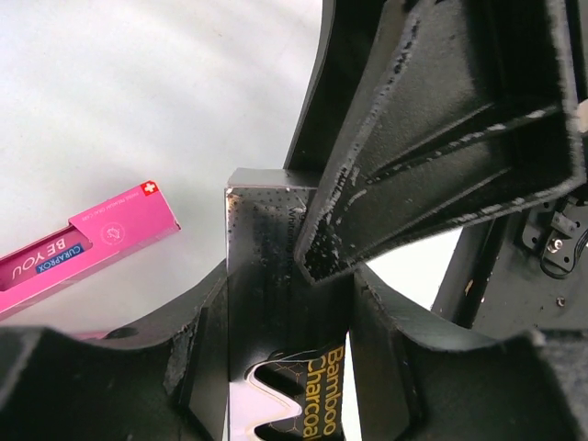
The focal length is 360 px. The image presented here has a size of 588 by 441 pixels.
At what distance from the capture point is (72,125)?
0.921 feet

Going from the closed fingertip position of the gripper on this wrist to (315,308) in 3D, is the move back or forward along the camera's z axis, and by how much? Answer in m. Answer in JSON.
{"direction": "back", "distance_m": 0.025}

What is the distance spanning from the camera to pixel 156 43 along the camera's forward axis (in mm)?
305

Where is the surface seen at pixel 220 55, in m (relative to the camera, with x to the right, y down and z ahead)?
(-0.067, -0.148, 0.316)

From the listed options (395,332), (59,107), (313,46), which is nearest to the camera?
(395,332)

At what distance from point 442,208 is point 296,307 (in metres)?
0.06

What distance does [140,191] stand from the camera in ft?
0.84

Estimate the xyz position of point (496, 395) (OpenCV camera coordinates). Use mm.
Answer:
(24, 20, 42)

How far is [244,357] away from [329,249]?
0.05 meters

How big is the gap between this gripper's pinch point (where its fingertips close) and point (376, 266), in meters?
0.19

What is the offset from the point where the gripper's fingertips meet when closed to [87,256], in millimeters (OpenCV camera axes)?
(-140, 5, 92)

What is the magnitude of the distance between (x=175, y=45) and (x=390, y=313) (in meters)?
0.31

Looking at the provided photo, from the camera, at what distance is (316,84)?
137mm

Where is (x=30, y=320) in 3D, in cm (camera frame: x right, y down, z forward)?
(-19.1, 6.9, 25.4)

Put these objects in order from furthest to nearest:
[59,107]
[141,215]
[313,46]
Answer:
[313,46] → [59,107] → [141,215]

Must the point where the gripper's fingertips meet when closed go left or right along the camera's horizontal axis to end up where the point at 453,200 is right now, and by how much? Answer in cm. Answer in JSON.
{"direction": "right", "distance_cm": 4.9}

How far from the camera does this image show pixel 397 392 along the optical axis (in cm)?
7.1

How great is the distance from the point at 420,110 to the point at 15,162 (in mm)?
301

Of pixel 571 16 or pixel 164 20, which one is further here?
pixel 164 20

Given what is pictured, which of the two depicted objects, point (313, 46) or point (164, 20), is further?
point (313, 46)

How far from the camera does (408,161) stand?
0.10m

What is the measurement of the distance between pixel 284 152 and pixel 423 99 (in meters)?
0.23

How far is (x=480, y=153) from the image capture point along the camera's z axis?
103mm

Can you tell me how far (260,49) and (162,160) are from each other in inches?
5.34

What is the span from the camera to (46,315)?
0.26 m

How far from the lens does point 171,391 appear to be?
0.07 meters

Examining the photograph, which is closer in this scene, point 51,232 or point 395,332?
point 395,332
